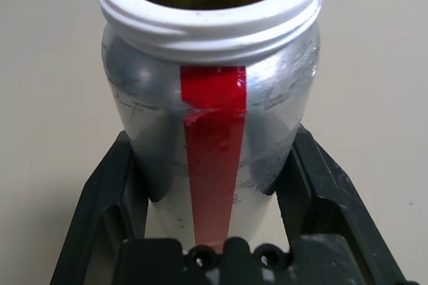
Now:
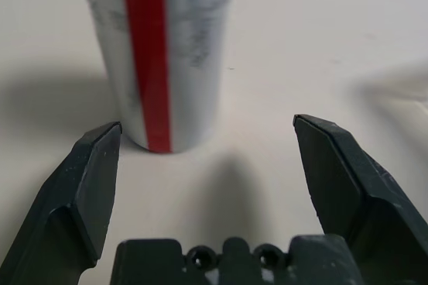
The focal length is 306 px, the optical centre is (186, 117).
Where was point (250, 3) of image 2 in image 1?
[395, 115]
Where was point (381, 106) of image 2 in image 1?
out of view
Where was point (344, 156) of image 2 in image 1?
on the gripper
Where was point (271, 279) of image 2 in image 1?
on the gripper
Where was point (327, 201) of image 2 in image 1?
on the gripper
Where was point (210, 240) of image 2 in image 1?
out of view
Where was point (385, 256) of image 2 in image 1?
on the gripper
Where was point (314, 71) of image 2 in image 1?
out of view
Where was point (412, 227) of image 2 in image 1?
on the gripper
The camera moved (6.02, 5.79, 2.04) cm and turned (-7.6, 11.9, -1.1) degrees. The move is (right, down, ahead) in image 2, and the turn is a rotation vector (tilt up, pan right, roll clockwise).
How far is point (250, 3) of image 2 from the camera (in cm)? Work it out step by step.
Match in image 1: (395, 115)
Lens distortion: small
Without the rotation = (395, 115) rotated by (7.6, -11.9, 1.1) degrees = (314, 79)
Disparity in y = 79 − 3 = 76 px
Pixels from centre = 79 − 117 = -38 px
Depth = (focal length × move down − pixels from centre × move ahead) ÷ disparity = (306 × 5.79 − (-38) × 2.04) ÷ 76 = (1771.74 − (-77.52)) ÷ 76 = 1849.26 ÷ 76 = 24.3 cm
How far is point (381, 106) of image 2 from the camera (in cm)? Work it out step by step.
Match in image 1: out of view, so can't triangulate
Depth by eye ≈ 17.3 cm
